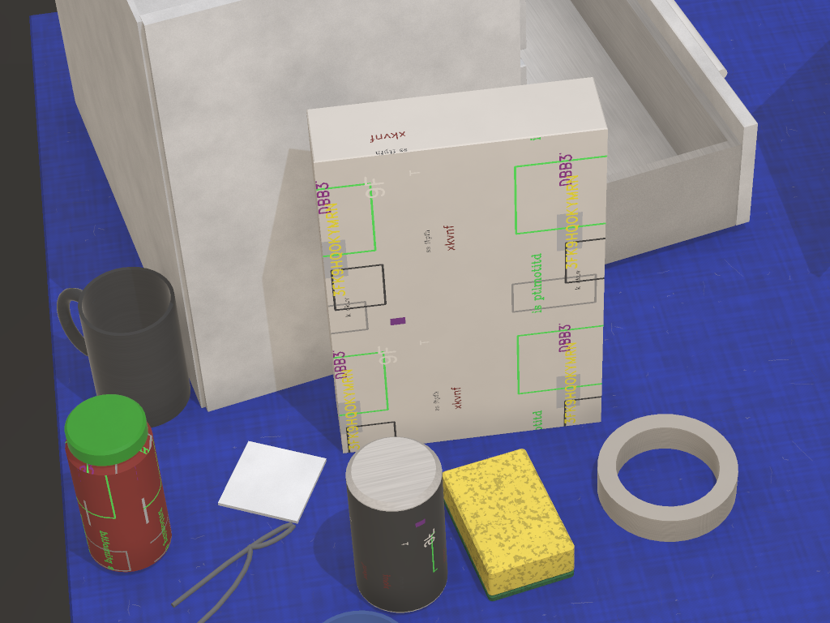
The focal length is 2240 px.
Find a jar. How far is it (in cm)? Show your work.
Location: (117, 483)
Opposite edges: (75, 492), (159, 473)
Size in pixels = √((159 - 75)² + (492 - 473)²) = 86 px
Real size ≈ 6.0 cm
Depth = focal length × real size / size in pixels = 2240 × 6.0 / 86 = 156.3 cm
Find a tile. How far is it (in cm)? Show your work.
Location: (272, 482)
Opposite edges: (232, 472), (312, 491)
Size in pixels = √((312 - 232)² + (491 - 472)²) = 82 px
Real size ≈ 6.4 cm
Depth = focal length × real size / size in pixels = 2240 × 6.4 / 82 = 174.8 cm
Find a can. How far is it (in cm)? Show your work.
Location: (397, 523)
Opposite edges: (351, 527), (444, 521)
Size in pixels = √((444 - 351)² + (527 - 521)²) = 93 px
Real size ≈ 6.5 cm
Depth = focal length × real size / size in pixels = 2240 × 6.5 / 93 = 156.6 cm
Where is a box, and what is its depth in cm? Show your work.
Location: (464, 259)
Opposite edges: (323, 281), (604, 250)
Size in pixels = √((604 - 323)² + (281 - 250)²) = 283 px
Real size ≈ 19.9 cm
Depth = focal length × real size / size in pixels = 2240 × 19.9 / 283 = 157.5 cm
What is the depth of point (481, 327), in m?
1.622
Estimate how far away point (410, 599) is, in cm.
158.1
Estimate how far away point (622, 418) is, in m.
1.715
